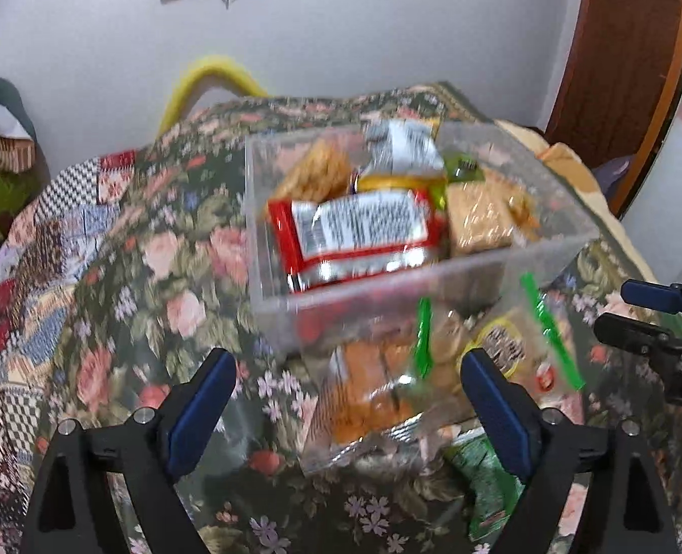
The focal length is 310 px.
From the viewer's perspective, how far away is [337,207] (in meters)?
0.189

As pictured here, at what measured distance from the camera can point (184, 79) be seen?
946mm

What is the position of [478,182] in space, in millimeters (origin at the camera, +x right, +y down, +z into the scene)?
(100, -69, 203)

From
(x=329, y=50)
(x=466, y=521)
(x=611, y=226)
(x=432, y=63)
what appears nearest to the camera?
(x=466, y=521)

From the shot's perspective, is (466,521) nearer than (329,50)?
Yes

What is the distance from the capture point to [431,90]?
1.689ft

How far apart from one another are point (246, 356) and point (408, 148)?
0.595 ft

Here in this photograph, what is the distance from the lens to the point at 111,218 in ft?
1.881

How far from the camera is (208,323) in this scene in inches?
8.35

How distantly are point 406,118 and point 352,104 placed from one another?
0.642 feet

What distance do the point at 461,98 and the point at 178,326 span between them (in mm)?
604

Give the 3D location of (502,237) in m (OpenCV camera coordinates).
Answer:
(0.096, -0.023, 0.165)

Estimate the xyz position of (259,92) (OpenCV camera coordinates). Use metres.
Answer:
(-0.353, -0.780, 1.116)

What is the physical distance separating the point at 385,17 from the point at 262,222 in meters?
1.387

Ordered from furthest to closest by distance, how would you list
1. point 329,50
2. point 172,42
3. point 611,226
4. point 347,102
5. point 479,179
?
point 329,50, point 172,42, point 347,102, point 611,226, point 479,179

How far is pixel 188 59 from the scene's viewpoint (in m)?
0.888

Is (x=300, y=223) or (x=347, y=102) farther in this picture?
(x=347, y=102)

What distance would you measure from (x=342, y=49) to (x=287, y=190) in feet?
4.144

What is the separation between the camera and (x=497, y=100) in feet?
4.979

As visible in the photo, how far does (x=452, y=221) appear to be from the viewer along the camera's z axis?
17.6 cm

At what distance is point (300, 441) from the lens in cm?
16.8

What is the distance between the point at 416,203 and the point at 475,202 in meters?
0.041

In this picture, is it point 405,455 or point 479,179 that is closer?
point 405,455
